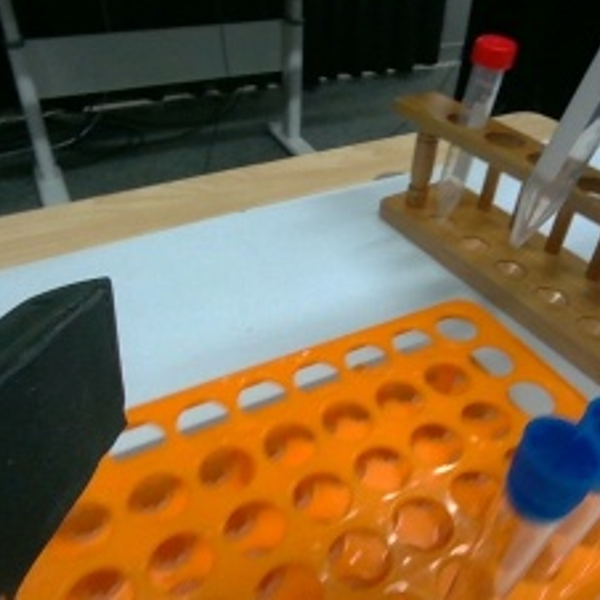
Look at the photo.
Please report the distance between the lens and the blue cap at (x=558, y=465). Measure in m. Approx. 0.109m
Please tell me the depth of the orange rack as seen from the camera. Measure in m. Approx. 0.181m
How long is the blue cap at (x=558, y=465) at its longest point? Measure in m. Approx. 0.021m
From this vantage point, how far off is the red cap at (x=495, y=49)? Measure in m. Approx. 0.295m
